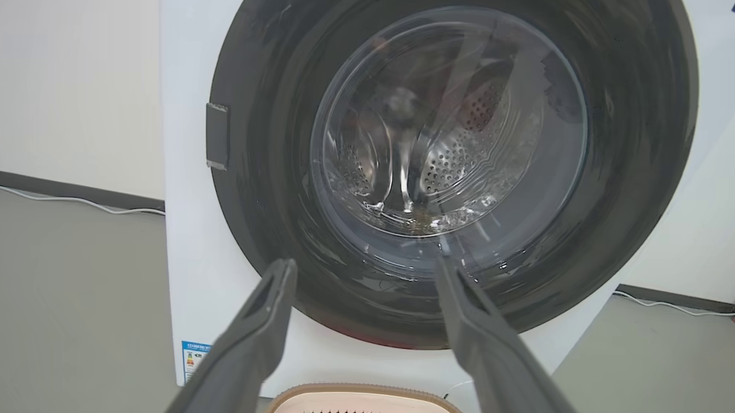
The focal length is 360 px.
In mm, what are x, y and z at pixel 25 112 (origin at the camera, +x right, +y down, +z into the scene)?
(-783, -215, 774)

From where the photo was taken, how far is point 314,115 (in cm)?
35.8

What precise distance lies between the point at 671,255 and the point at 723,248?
0.15m

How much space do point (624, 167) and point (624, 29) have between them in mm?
133

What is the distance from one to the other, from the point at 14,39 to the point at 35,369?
2.170ft

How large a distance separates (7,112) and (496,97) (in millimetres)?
1047

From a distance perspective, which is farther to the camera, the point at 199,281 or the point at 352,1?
the point at 199,281

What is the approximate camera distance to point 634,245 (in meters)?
0.38

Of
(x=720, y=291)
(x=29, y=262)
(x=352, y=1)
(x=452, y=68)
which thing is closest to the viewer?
(x=352, y=1)

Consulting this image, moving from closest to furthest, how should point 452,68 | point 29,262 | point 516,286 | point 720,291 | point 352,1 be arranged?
point 352,1 < point 452,68 < point 516,286 < point 29,262 < point 720,291

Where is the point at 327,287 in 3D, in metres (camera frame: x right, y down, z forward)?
(-0.049, 0.098, 0.419)

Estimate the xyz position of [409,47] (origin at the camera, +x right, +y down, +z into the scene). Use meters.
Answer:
(0.039, -0.151, 0.333)

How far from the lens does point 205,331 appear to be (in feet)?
1.59

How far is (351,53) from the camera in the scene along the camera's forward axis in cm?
33.0

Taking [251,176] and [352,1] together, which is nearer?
[352,1]

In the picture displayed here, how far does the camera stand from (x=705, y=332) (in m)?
0.97

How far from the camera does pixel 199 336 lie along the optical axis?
0.49 m

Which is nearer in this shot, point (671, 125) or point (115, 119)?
point (671, 125)

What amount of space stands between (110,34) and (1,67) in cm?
27.6

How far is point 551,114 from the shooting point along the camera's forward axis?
14.23 inches

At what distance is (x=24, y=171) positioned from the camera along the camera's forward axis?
82.5 centimetres

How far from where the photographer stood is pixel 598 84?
32.1 cm

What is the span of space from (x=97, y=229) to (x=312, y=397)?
75.3 cm
